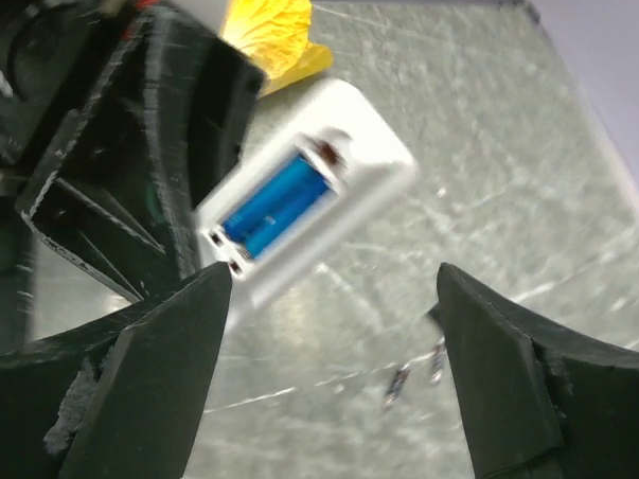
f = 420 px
In the photo, the blue battery at (298, 172) is found to the left of the gripper.
The blue battery at (298, 172) appears at a camera distance of 148 millimetres.
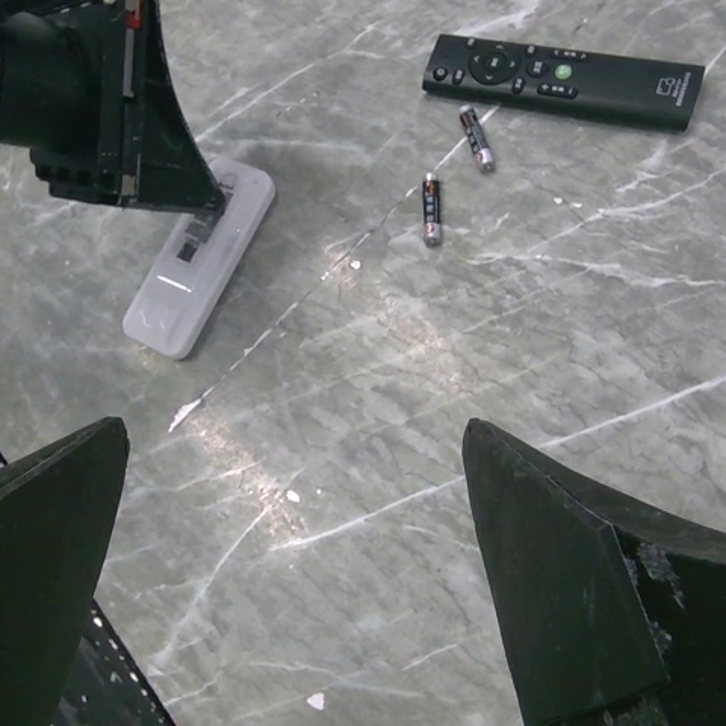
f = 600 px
In the photo, the long black remote at (596, 86) is found to the right of the gripper.
The white rectangular remote at (203, 250) appears at a camera distance of 369 millimetres.
